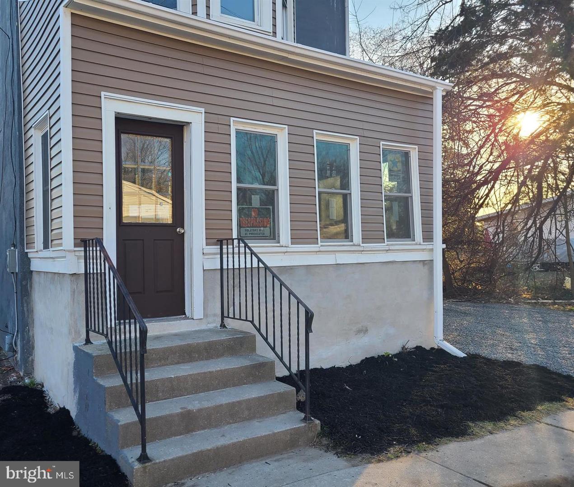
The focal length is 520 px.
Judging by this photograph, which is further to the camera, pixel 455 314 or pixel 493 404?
pixel 455 314

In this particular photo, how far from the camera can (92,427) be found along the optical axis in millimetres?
4008

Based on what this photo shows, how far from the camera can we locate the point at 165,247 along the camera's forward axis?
17.2 feet

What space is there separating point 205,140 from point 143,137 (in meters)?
0.62

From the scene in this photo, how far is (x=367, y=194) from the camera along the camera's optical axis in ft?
21.7

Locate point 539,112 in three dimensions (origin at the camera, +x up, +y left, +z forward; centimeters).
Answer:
(262, -505, 1033)

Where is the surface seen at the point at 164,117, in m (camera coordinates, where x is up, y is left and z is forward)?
(1.26, 1.22, 5.12)

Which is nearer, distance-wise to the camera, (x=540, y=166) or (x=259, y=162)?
(x=259, y=162)

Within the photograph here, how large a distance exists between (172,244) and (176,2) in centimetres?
278

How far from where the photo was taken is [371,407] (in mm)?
4773

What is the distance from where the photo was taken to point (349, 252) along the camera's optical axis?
635 centimetres

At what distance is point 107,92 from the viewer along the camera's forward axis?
4805mm

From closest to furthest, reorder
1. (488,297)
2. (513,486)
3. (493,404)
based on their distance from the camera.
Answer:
(513,486) → (493,404) → (488,297)

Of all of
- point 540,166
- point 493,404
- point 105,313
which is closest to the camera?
point 105,313

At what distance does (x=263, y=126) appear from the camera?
5840 millimetres

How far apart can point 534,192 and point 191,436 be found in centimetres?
959

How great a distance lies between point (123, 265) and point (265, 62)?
277cm

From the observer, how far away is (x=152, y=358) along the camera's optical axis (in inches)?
171

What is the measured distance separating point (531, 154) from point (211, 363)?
858 centimetres

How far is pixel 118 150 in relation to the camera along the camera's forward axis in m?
5.03

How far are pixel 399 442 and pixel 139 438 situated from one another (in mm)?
2009

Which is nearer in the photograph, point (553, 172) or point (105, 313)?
point (105, 313)

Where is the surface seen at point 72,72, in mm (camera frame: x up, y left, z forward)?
(1534, 1921, 4629)
